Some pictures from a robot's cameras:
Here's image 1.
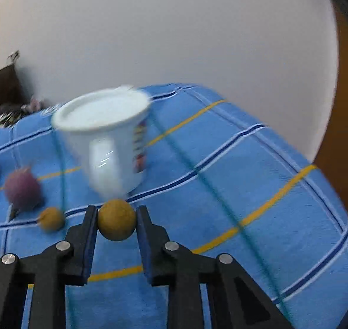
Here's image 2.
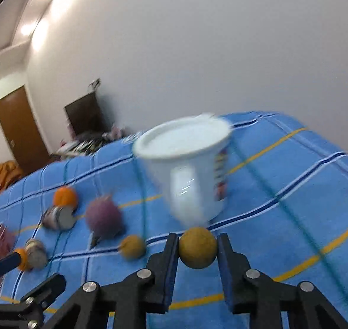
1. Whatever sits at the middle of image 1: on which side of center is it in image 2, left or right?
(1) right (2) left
1
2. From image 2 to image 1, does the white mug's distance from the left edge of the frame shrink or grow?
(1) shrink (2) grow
1
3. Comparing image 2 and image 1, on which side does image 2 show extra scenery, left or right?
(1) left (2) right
1
